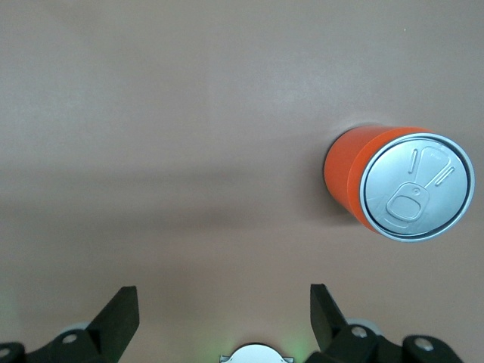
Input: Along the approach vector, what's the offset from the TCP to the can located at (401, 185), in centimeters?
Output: 26.6 centimeters
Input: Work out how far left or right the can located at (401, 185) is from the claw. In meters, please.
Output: right by 0.244 meters
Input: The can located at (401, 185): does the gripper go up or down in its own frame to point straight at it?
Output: up
